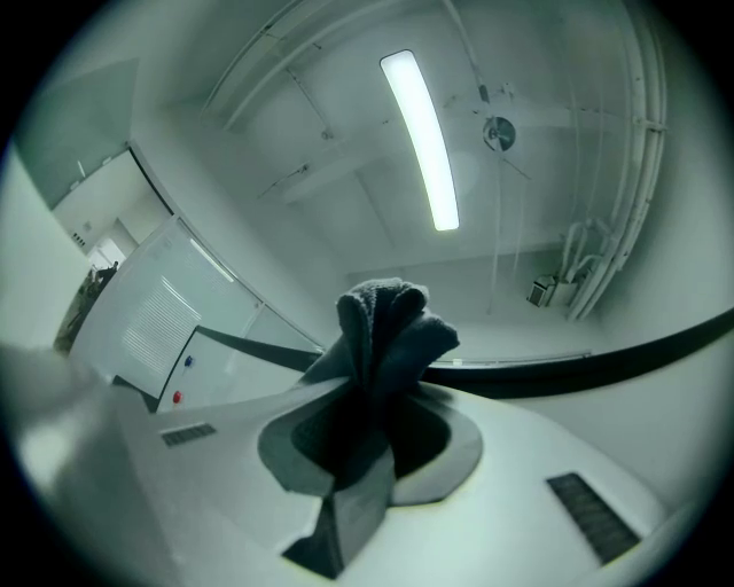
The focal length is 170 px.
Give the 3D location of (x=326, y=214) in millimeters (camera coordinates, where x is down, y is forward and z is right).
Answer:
(-1109, 2213, -658)

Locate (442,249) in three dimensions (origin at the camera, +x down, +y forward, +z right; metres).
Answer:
(-0.629, 2.233, 0.929)

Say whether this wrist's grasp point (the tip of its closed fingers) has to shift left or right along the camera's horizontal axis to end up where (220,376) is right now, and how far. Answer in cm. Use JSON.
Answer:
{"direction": "left", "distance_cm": 148.2}

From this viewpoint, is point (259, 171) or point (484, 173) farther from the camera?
point (259, 171)

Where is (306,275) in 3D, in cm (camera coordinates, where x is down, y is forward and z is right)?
(-27.9, 236.2, -95.8)

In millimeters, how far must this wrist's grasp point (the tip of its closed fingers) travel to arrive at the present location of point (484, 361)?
2066

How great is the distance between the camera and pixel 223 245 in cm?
138.3

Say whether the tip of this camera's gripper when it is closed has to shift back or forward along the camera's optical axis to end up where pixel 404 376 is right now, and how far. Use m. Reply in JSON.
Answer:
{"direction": "back", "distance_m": 0.021}

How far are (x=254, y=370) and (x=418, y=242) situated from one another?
8.364 ft

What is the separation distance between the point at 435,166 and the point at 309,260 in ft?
6.721

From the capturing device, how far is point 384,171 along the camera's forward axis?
1624 mm

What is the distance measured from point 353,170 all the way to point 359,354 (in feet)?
6.994

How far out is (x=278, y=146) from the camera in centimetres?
149.7

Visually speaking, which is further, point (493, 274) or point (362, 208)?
point (362, 208)

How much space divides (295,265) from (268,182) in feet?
3.830

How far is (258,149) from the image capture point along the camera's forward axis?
1.532 metres

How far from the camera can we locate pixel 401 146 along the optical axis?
54.12 inches

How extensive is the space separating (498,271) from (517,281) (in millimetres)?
298

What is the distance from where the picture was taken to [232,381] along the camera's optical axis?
1353 mm

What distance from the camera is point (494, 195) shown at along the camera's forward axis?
1492 mm

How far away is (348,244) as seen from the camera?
101.23 inches

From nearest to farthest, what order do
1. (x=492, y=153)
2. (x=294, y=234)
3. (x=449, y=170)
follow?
1. (x=449, y=170)
2. (x=492, y=153)
3. (x=294, y=234)

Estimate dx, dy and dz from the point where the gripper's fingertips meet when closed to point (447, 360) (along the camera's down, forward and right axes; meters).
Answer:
(0.692, 1.713, 0.847)

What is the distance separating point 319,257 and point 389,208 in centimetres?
129.8

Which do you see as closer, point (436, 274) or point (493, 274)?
point (493, 274)

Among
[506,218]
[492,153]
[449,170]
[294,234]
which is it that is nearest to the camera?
[449,170]

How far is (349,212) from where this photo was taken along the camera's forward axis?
212.5cm
